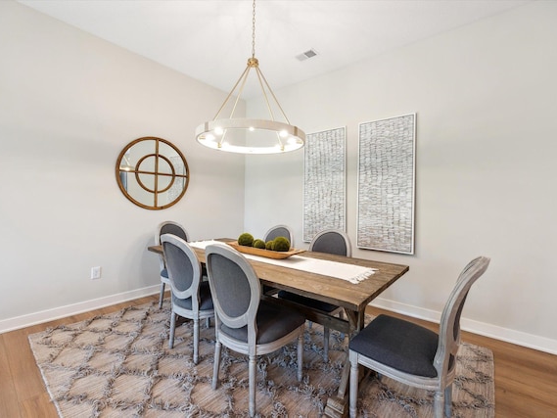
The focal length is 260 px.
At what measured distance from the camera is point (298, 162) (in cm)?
373

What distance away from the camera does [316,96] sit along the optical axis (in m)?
3.55

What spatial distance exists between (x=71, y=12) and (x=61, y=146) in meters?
1.27

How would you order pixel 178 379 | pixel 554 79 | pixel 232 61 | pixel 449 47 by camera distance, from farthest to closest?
1. pixel 232 61
2. pixel 449 47
3. pixel 554 79
4. pixel 178 379

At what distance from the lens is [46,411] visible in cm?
150

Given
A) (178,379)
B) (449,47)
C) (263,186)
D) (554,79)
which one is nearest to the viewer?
(178,379)

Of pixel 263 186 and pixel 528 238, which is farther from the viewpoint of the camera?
pixel 263 186

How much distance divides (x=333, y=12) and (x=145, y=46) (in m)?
2.14

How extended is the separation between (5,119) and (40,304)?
176cm

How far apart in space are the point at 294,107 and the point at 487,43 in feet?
7.30

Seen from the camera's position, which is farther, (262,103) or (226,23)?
(262,103)

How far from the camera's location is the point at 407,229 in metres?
2.75

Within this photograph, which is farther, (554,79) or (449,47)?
(449,47)

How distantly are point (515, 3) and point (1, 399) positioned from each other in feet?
15.6

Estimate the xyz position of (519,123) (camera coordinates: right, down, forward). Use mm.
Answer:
(2111, -746, 2211)

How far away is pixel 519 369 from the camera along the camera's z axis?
1864 millimetres

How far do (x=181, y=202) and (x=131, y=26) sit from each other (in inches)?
79.5

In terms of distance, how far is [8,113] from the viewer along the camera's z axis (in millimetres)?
2381

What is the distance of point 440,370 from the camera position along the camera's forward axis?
119 centimetres

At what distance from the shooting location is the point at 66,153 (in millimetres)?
2678

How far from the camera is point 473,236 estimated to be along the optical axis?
2.43m

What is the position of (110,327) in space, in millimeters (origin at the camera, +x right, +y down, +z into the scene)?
(-1574, 1110, 2454)

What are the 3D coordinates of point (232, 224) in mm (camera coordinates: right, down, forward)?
(-759, 260, 4315)
